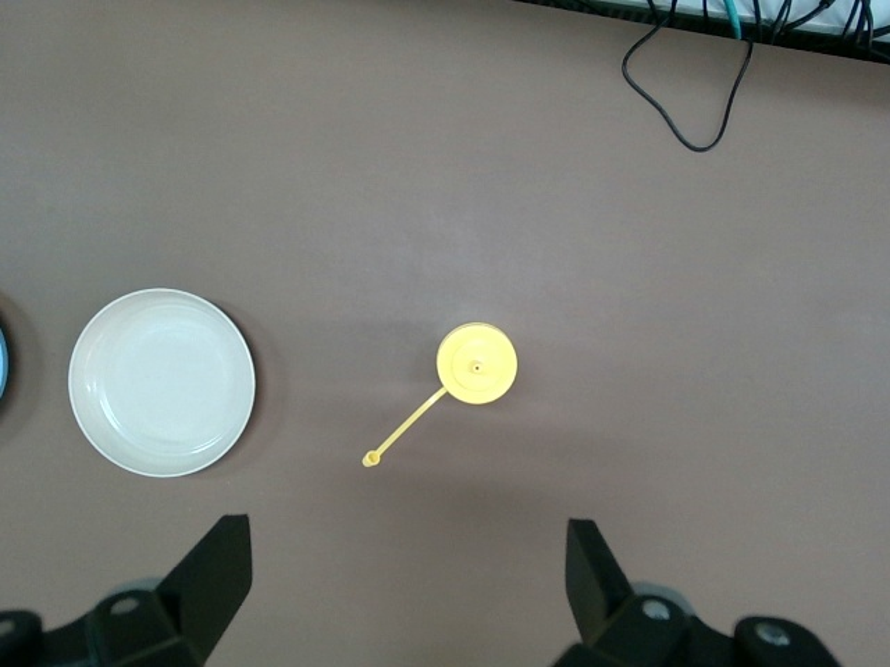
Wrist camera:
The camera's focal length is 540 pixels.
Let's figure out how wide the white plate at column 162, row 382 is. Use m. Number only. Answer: 0.196
